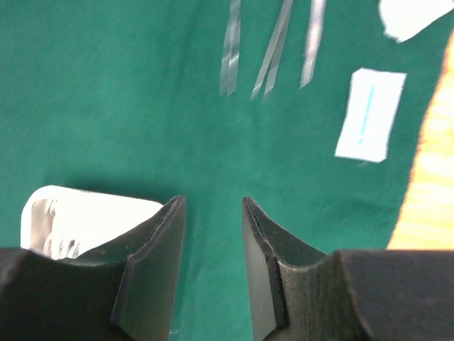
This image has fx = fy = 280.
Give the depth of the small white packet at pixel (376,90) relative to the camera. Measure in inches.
Approximately 11.9 inches.

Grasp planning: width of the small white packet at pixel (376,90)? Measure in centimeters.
About 5.3 centimeters, judging by the image.

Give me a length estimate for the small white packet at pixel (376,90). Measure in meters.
That's around 0.098 meters.

